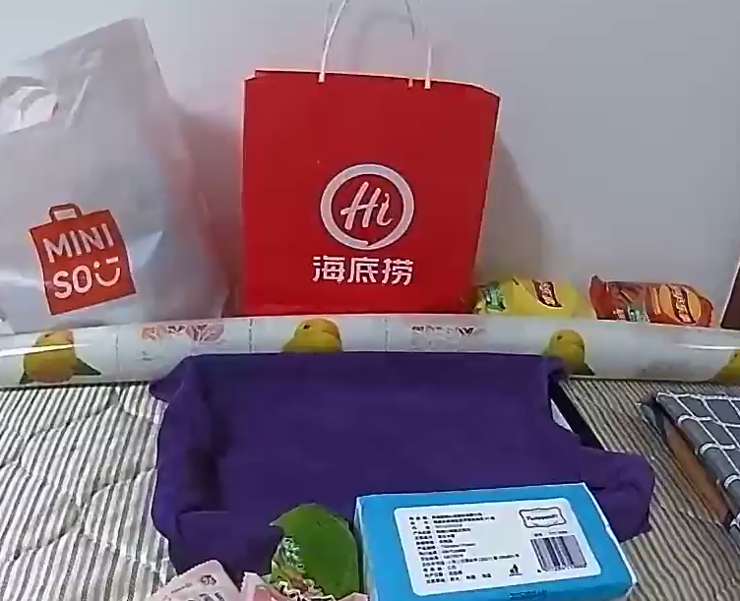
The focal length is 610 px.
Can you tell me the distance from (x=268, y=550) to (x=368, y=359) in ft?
0.753

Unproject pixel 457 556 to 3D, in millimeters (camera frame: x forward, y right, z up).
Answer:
(306, 48, -138)

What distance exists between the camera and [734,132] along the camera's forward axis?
67.9 centimetres

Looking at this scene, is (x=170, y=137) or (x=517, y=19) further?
(x=517, y=19)

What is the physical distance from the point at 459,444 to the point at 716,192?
0.534 meters

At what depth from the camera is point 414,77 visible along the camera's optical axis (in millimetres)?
618

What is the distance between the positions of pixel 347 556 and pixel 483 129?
39.2 cm

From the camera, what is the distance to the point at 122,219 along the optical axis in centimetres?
49.3

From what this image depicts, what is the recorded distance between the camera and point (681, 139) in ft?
2.231

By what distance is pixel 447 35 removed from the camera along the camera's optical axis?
23.66 inches

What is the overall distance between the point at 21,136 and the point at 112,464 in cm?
28.4

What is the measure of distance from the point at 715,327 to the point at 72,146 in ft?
2.430

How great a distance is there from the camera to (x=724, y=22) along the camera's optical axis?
0.608 metres

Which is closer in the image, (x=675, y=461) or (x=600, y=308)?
(x=675, y=461)

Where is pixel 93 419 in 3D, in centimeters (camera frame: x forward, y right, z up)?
(48.5, -24.3, -9.3)

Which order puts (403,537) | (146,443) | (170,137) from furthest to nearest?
1. (170,137)
2. (146,443)
3. (403,537)

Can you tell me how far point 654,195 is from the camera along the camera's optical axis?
2.338ft

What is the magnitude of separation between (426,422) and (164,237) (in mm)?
282

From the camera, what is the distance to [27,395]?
1.656ft

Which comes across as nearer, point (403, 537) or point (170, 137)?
point (403, 537)

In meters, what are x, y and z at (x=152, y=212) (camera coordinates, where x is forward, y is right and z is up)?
(0.499, -0.186, 0.082)

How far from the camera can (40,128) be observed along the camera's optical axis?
43.0 centimetres

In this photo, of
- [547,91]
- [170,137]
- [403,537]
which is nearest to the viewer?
[403,537]
